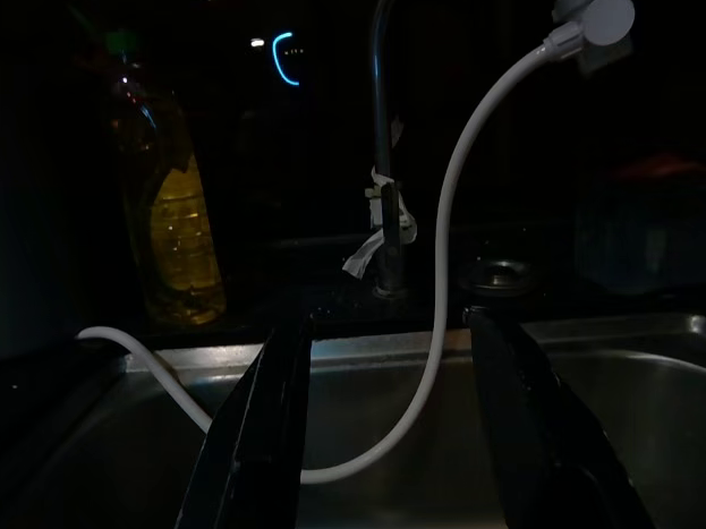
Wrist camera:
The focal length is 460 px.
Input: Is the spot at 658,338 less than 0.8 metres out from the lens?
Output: Yes
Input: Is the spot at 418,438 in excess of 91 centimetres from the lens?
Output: No
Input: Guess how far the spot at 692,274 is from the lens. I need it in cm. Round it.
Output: 41 centimetres from the camera.
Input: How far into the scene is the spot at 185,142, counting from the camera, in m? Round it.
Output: The camera is 0.40 metres from the spot at 185,142.
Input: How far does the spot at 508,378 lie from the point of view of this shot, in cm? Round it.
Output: About 8 centimetres.
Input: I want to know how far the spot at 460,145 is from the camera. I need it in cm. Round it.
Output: 33 centimetres, roughly.
